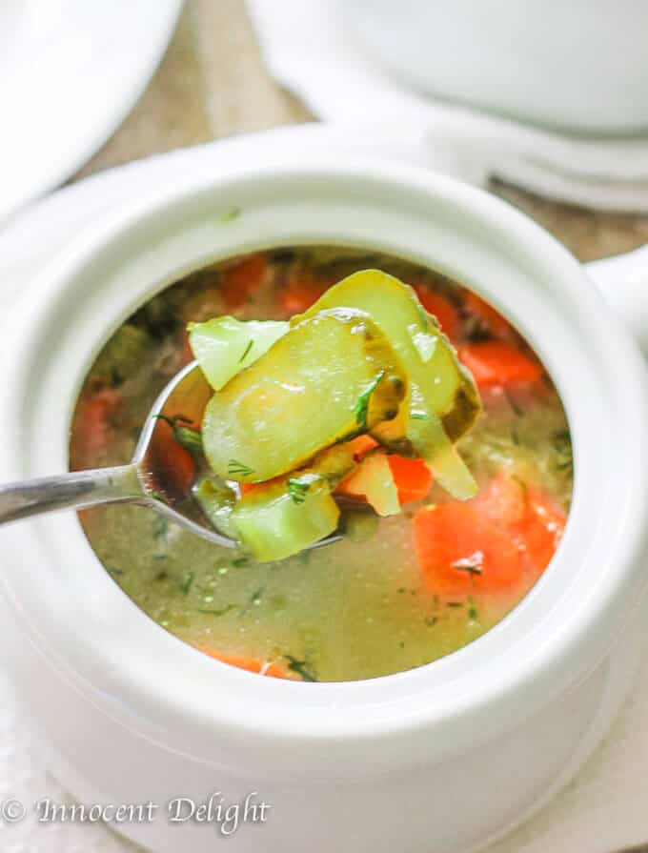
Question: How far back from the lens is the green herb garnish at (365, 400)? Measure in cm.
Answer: 28.5 cm

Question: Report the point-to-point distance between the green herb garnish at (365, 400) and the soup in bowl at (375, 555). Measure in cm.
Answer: 4.2 cm

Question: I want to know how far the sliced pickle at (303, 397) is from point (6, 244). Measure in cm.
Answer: 9.5 cm

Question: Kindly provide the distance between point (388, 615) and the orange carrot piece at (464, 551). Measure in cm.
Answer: 2.2 cm

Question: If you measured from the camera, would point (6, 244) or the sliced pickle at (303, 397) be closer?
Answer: The sliced pickle at (303, 397)

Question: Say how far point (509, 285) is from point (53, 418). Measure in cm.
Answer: 9.5 cm

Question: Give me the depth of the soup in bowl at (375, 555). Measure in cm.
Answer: 31.4 cm

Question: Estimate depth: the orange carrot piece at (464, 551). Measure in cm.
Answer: 31.7 cm

